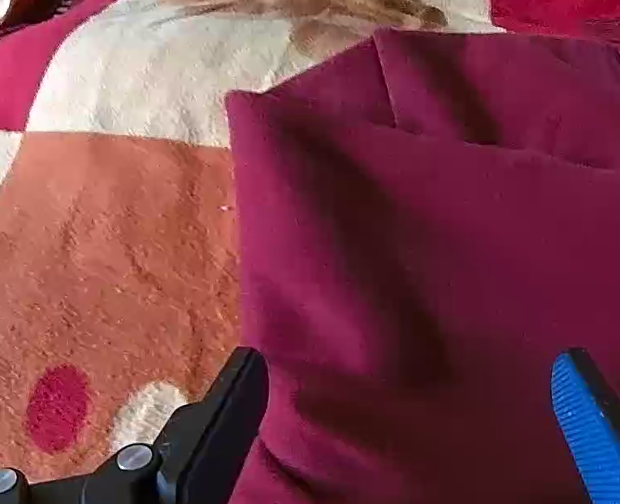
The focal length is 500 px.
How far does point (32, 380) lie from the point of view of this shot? 168 mm
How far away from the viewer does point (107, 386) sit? 167 mm
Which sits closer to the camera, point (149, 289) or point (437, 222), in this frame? Point (437, 222)
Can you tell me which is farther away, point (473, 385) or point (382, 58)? Point (382, 58)
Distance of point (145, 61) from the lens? 223 mm
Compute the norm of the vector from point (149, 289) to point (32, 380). 61 mm
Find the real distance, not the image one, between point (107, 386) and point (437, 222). 128 mm
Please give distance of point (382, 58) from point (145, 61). 121 mm
